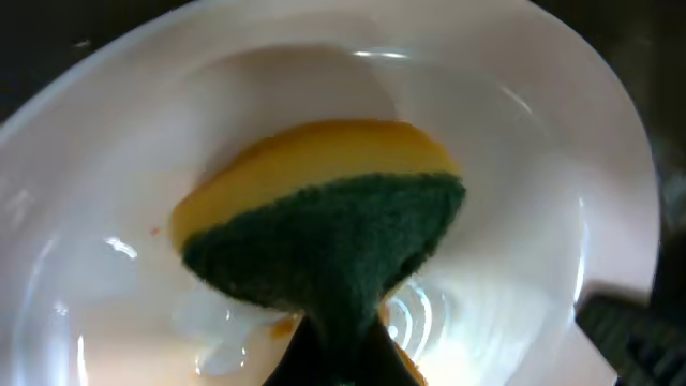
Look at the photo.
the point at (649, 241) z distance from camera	14.5 centimetres.
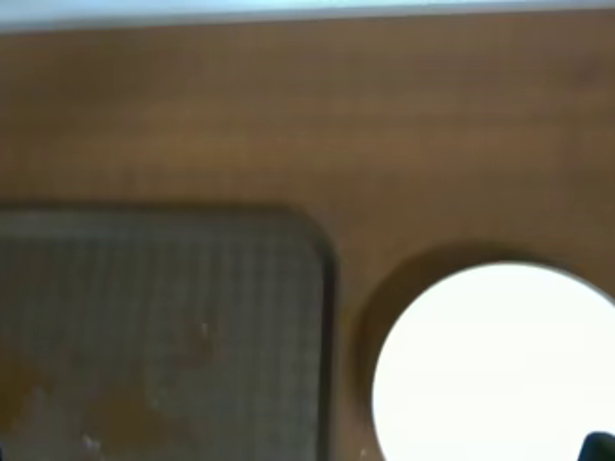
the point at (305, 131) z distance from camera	51.5 centimetres.
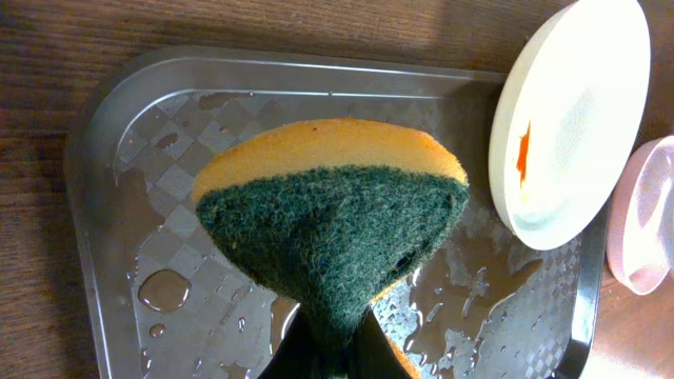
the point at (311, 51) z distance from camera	17.3 centimetres.
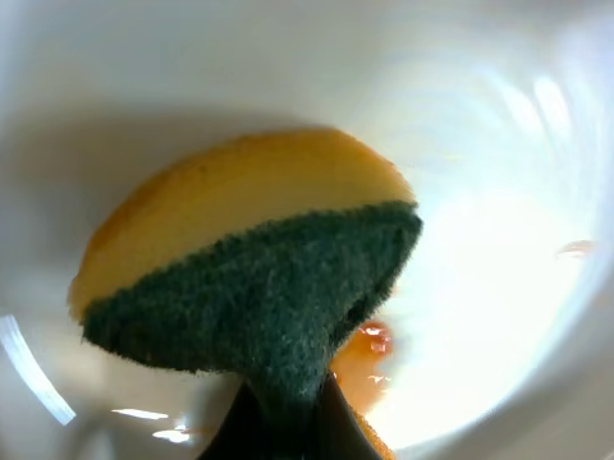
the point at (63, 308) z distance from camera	8.3 centimetres.
